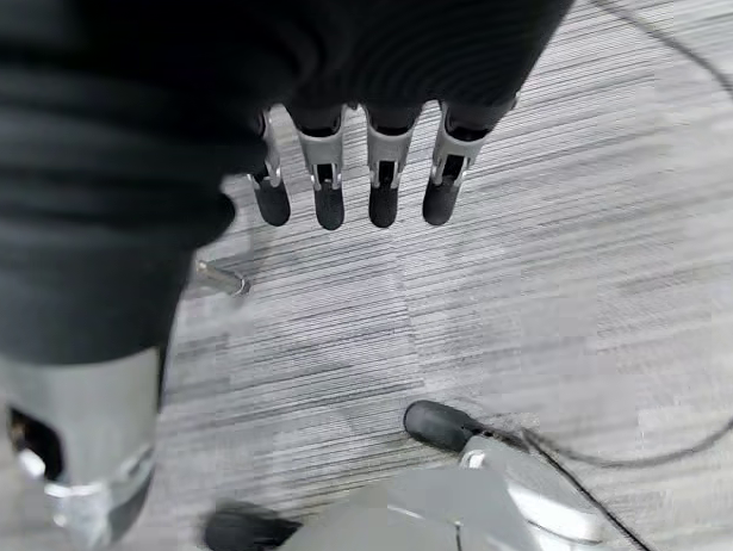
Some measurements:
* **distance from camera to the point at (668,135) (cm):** 62
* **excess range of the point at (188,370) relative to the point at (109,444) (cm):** 53
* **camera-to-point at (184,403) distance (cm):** 59
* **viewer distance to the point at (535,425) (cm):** 56
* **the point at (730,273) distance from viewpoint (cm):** 58
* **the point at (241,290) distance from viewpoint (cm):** 62
